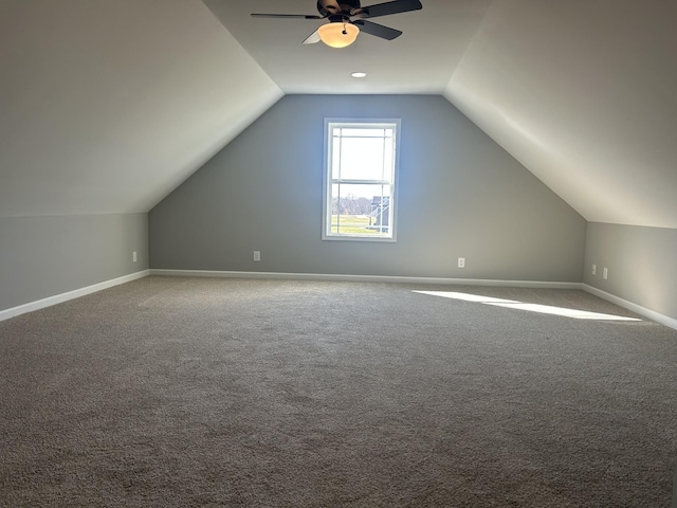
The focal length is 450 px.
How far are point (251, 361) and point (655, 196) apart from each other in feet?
11.7

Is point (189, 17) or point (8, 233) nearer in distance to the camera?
point (189, 17)

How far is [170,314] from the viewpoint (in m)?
4.08

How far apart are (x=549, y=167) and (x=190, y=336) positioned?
4259 mm

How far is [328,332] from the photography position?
359cm

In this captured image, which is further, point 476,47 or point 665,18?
point 476,47

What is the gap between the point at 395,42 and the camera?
3.97 metres

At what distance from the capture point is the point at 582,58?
2887 millimetres

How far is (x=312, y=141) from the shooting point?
19.9 ft

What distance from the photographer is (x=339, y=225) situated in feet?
20.6

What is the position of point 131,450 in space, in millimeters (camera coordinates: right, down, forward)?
(-837, 794, 1817)

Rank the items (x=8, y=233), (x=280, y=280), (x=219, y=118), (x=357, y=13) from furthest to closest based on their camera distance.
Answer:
(x=280, y=280) > (x=219, y=118) > (x=8, y=233) > (x=357, y=13)

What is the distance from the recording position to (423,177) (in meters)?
5.95

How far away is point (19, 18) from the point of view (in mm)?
2287

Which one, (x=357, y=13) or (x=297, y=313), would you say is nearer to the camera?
(x=357, y=13)

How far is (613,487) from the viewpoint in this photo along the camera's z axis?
1646mm

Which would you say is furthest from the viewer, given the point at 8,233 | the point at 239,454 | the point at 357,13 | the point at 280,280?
the point at 280,280

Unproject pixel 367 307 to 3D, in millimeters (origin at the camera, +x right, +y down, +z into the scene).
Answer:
(293, 538, 4520)

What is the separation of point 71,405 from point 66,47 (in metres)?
2.06

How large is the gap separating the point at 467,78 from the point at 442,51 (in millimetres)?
647

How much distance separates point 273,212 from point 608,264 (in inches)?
165

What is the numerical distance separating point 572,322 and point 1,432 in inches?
166

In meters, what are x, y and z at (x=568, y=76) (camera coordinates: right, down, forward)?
(1.63, -1.26, 3.19)
